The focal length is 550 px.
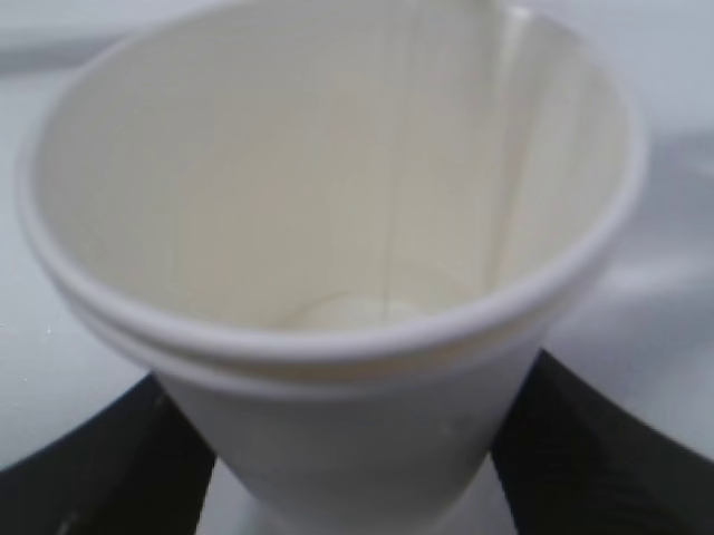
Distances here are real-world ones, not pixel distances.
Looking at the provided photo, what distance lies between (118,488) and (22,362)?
5.41 inches

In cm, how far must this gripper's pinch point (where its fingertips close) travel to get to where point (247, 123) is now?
5.6

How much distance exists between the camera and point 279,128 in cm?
10.4

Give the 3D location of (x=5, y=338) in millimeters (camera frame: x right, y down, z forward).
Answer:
(-120, 31, 187)

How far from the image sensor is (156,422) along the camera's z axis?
0.266ft

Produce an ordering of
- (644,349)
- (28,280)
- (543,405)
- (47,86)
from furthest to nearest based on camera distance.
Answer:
(47,86) → (28,280) → (644,349) → (543,405)

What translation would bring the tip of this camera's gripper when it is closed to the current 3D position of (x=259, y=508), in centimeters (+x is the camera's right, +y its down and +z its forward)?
(-2.4, 4.0, 1.7)

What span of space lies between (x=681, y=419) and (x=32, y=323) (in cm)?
20.8

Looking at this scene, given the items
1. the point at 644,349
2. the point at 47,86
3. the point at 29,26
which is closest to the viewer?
the point at 644,349

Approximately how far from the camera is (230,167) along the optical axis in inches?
3.99

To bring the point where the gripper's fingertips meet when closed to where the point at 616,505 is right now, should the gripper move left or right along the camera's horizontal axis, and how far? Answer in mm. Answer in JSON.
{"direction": "right", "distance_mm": 32}

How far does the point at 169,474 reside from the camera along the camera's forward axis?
0.086 m

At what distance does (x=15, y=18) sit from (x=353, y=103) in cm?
46.6

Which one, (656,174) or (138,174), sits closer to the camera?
(138,174)

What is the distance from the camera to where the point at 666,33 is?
39.0 centimetres

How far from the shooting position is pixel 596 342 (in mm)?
176

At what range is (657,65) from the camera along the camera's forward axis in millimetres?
349

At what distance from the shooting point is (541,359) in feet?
0.335

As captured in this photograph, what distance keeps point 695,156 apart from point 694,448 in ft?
0.542

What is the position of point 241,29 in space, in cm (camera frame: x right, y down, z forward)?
(-1.9, -3.6, 9.0)

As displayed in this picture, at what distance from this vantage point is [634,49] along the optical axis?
370 mm

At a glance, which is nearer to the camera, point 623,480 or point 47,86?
point 623,480

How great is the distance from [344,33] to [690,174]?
215 millimetres

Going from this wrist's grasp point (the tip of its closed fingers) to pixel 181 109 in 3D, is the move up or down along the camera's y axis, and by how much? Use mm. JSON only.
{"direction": "up", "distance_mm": 48}

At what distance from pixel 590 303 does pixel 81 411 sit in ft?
0.545

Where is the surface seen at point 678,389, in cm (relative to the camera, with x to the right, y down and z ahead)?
(9.3, 4.2, 16.1)
